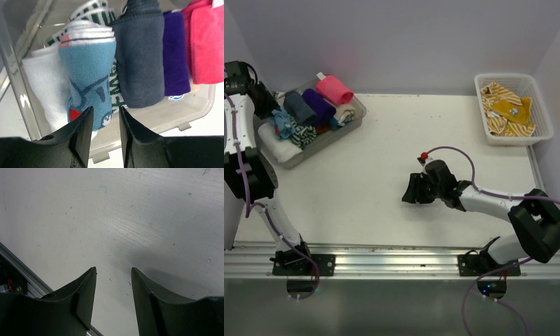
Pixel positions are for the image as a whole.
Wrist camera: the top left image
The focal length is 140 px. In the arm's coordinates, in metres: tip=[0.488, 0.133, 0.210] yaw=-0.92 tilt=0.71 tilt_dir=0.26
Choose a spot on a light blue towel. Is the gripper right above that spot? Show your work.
Light blue towel: pixel (87, 67)
Where the gripper would land: (100, 99)
Error right in the picture ≈ -0.016 m
Error up in the picture ≈ 0.042 m
Picture right, in the arm's axes = (cos(yaw), sin(yaw)) = (cos(-0.92), sin(-0.92)) = (0.606, -0.796)
Picture up, in the arm's axes = (-sin(yaw), cos(yaw)) = (0.796, 0.606)
Move = error right × picture right + error up × picture up = -0.016 × (0.606, -0.796) + 0.042 × (0.796, 0.606) = (0.024, 0.038) m
Target = tip + move = (0.488, 0.133) + (0.024, 0.038) = (0.512, 0.171) m
Distance to move = √(0.024² + 0.038²) = 0.045 m
Lined up (within 0.02 m)? 0.045 ≥ 0.02, so no
